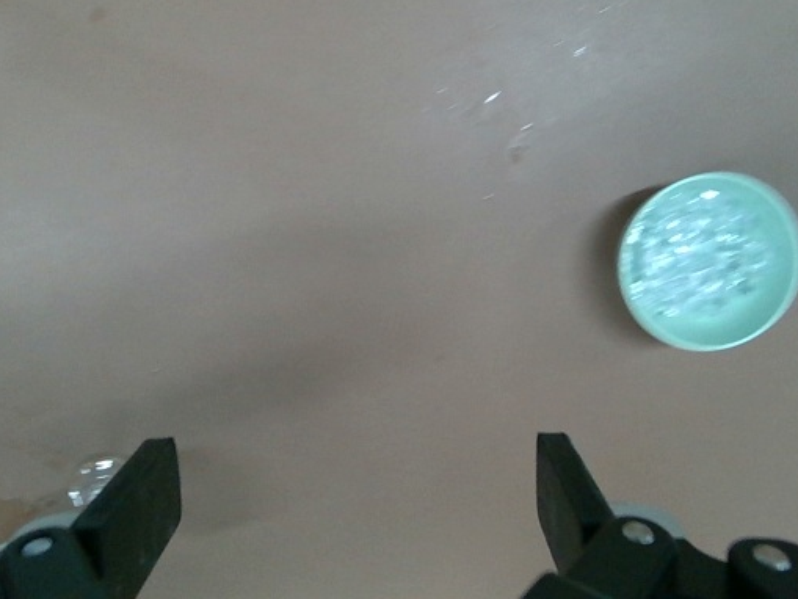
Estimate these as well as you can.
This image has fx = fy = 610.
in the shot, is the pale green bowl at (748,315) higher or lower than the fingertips higher
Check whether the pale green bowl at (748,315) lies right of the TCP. yes
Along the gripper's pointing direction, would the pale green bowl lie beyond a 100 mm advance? yes
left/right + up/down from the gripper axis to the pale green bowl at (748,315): 287 mm right, 47 mm down
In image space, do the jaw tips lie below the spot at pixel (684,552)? no
